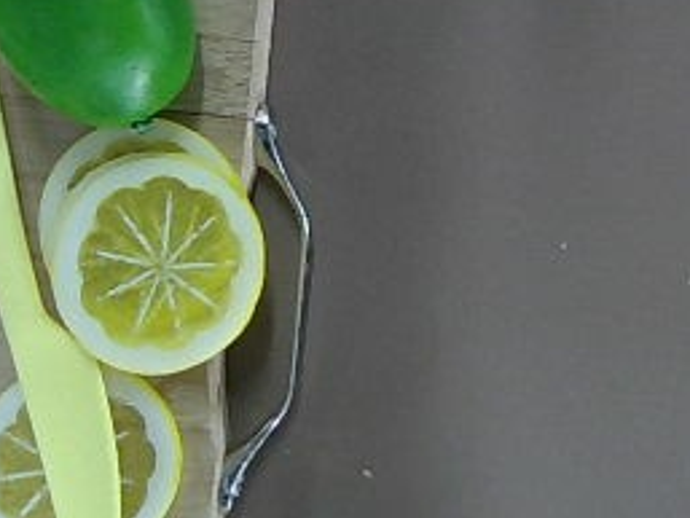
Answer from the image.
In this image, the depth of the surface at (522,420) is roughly 0.369 metres.
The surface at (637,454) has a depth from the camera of 0.365 metres.
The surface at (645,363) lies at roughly 0.363 metres from the camera.
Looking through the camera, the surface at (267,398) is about 0.376 metres away.
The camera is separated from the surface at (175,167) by 0.346 metres.
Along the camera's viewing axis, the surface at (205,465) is 0.366 metres out.
